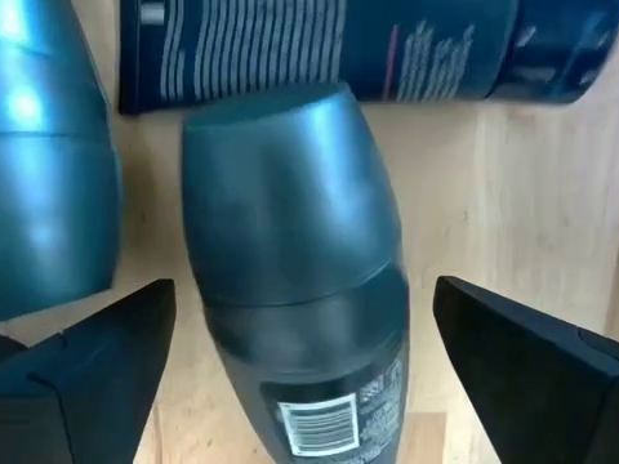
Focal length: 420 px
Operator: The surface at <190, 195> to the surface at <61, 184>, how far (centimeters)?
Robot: 2.5 centimeters
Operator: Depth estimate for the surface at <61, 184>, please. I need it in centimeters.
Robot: 7.4 centimeters
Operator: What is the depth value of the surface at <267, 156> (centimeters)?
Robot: 6.7 centimeters
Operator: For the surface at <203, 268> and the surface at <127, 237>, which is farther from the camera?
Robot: The surface at <127, 237>
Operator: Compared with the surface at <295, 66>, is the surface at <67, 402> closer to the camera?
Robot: Yes
